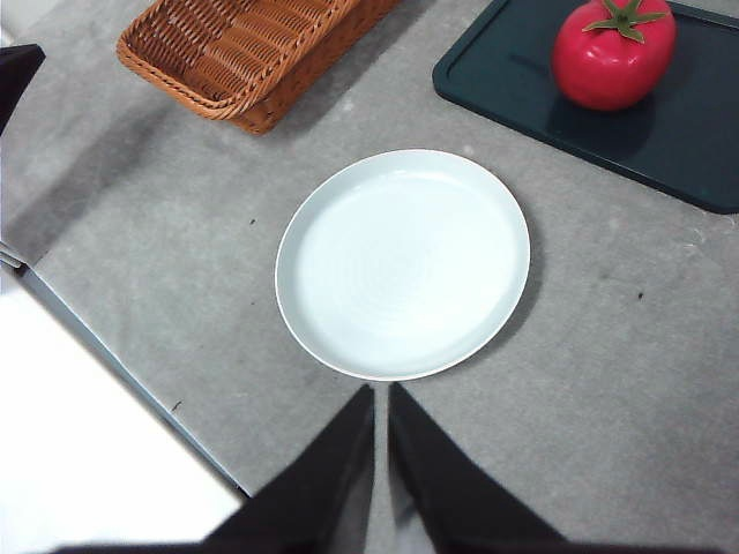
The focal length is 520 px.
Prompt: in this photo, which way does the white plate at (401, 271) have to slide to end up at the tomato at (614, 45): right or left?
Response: right

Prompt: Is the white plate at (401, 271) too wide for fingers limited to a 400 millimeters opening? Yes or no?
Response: No

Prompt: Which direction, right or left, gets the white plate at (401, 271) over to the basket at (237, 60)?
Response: left

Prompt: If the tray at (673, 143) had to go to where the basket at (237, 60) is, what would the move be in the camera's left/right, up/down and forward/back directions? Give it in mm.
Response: 352 to the left / 123 up / 156 forward

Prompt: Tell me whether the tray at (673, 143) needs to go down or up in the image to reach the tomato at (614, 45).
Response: up

